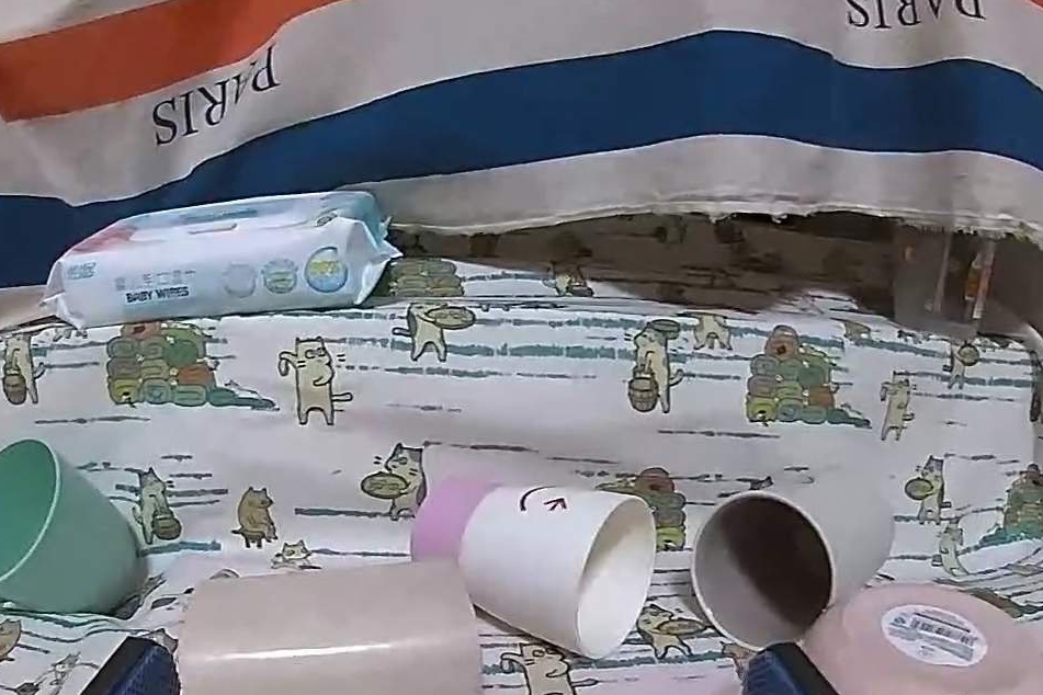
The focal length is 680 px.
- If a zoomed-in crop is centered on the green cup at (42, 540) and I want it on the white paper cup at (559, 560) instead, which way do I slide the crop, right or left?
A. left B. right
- B.
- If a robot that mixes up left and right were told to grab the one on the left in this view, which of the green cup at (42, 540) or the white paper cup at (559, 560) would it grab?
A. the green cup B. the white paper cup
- B.
